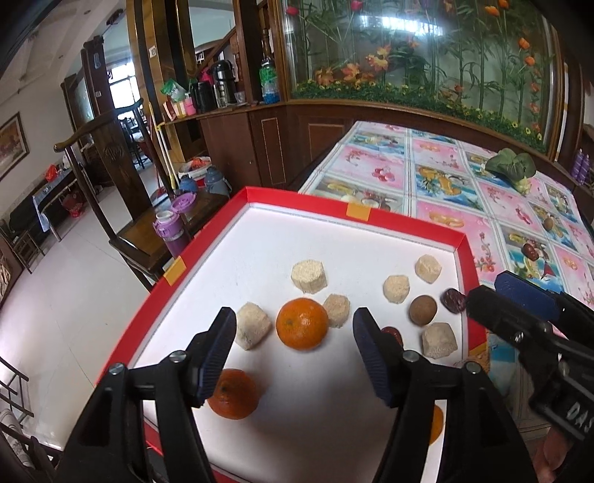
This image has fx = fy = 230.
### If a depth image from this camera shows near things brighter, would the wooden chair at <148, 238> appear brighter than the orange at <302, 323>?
no

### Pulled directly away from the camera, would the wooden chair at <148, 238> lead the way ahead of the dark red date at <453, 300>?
yes

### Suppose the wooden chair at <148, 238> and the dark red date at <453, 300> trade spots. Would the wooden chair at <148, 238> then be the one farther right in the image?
yes

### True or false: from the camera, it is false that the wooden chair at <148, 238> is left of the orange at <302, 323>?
false

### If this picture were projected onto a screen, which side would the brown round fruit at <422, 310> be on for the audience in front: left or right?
right

